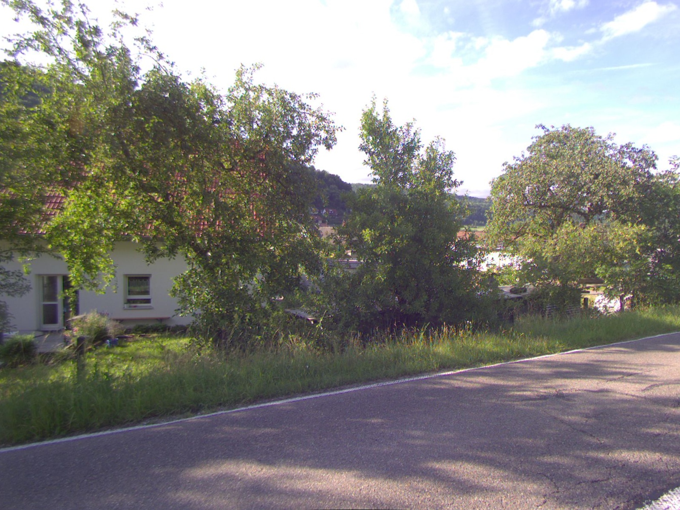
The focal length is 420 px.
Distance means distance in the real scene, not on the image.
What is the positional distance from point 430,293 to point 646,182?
41.5ft

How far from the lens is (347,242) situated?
29.3ft

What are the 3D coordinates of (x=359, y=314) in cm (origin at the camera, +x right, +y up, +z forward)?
(41, -117, 856)

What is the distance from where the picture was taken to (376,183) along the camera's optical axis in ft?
35.1

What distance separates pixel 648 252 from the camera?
14.7 m

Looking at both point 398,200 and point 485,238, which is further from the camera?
point 485,238

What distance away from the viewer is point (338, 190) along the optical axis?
936 centimetres

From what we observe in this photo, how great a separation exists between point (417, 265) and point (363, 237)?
157 centimetres

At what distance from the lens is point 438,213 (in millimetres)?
8484

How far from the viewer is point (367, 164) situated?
9.21m

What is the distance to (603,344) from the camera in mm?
7175

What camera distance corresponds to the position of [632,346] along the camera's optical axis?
706 cm

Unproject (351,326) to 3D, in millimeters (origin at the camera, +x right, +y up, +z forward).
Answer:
(229, -1326, 8037)

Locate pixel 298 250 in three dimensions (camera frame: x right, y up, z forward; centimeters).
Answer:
(-101, 11, 1049)

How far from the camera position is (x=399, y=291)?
822cm

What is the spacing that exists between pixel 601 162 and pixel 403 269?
32.8 ft

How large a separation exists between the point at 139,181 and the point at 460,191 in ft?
22.2

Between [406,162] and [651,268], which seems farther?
[651,268]

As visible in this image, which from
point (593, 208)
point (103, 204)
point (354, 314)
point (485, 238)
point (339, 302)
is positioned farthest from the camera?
point (485, 238)

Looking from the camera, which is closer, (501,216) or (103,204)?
(103,204)

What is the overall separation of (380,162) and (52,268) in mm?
14300

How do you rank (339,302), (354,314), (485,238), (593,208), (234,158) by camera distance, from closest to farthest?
(339,302) → (354,314) → (234,158) → (593,208) → (485,238)

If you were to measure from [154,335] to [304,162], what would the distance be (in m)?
7.83
